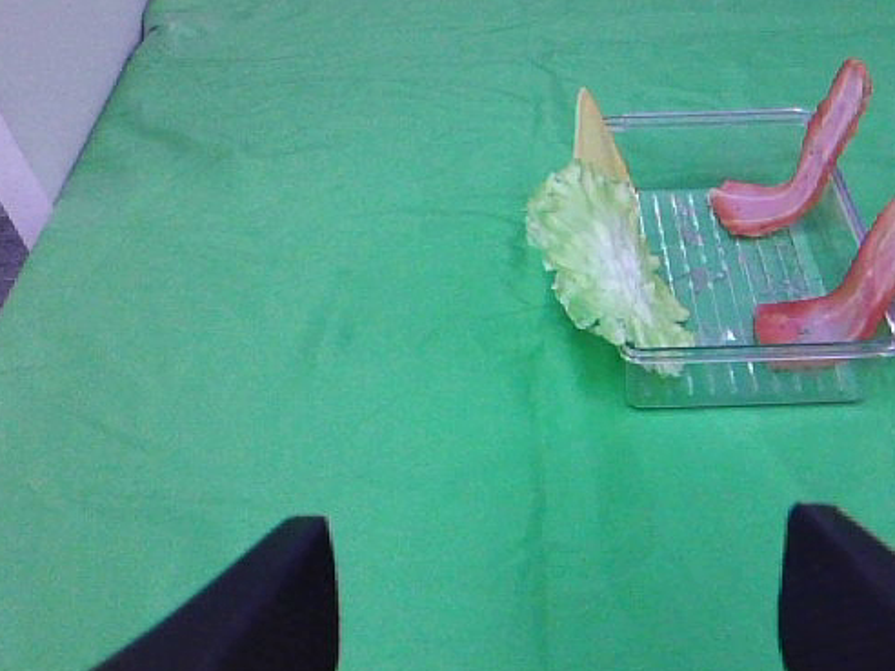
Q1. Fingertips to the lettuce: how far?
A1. 31.2 centimetres.

